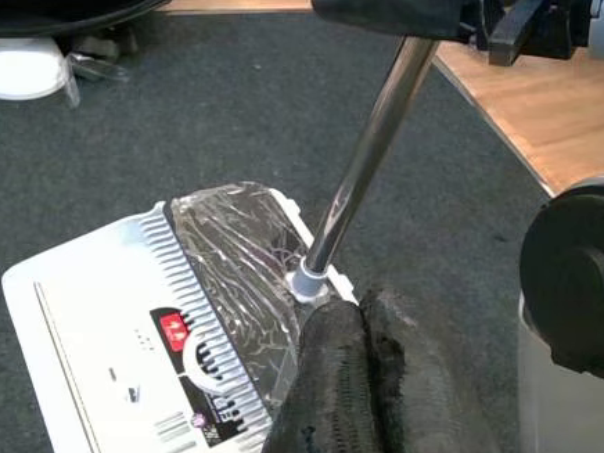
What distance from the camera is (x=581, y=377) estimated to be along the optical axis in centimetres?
26.4

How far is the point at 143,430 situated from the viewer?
1.315ft

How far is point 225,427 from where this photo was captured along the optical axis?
0.411 m

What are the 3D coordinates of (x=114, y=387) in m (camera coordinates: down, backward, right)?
(0.116, -0.417, -0.135)

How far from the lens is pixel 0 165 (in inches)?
20.87

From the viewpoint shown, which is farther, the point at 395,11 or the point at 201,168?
the point at 201,168

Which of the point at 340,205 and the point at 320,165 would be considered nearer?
the point at 340,205

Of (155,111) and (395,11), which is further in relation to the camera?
(155,111)

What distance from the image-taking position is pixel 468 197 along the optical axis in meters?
0.642

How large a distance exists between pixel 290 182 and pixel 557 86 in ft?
1.750

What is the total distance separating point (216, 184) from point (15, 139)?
19.5 cm

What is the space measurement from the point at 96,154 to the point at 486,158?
1.496 ft

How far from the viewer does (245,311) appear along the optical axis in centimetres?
40.0

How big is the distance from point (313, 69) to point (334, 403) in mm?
704

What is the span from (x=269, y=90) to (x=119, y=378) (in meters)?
0.395

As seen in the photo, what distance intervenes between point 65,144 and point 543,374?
475mm

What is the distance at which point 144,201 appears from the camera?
1.761 ft

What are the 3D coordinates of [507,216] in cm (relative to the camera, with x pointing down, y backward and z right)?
(-1.1, -63.4, 23.6)

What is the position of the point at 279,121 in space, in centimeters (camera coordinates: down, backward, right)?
(-12.2, -65.4, -2.5)

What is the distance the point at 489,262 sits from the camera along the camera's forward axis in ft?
1.899

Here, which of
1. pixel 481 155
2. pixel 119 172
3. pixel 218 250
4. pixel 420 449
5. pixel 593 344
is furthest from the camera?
pixel 481 155

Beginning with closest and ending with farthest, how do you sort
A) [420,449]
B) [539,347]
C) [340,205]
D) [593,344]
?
[420,449] < [593,344] < [539,347] < [340,205]

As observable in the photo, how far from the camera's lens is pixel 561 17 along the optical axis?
20.0 cm
